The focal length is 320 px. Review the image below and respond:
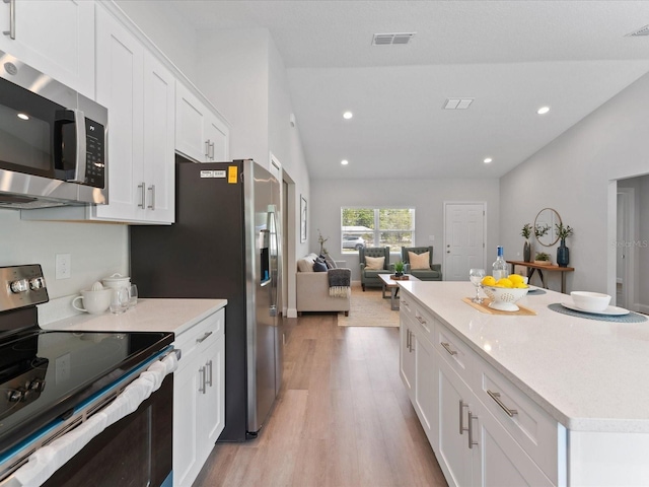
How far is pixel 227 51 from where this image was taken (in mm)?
2965

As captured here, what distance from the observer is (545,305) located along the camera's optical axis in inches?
67.0

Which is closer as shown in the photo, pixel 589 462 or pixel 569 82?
pixel 589 462

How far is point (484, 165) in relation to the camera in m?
7.23

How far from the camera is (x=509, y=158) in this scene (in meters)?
6.82

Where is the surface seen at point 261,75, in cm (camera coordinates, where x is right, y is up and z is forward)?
(-59, 157, 295)

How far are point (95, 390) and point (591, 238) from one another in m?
6.55

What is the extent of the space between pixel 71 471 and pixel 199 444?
2.85 feet

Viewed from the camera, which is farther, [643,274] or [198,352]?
[643,274]

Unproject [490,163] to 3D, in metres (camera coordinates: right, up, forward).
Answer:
(3.74, 1.80, 7.12)

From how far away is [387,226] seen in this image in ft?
26.7

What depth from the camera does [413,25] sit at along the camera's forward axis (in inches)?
120

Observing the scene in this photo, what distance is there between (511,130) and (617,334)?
5.51 m

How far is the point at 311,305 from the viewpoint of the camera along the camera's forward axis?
16.0ft

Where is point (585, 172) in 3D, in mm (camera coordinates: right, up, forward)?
(4312, 1164, 5211)

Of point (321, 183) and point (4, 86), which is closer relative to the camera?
point (4, 86)

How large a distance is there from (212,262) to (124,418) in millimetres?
1008

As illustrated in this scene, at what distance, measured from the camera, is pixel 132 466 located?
1.01 metres

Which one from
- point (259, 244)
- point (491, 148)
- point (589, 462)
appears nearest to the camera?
point (589, 462)

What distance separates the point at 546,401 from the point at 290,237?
451 centimetres

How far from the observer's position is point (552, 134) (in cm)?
576

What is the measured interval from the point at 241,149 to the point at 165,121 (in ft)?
3.97

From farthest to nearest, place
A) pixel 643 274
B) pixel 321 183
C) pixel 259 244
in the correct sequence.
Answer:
pixel 321 183 → pixel 643 274 → pixel 259 244
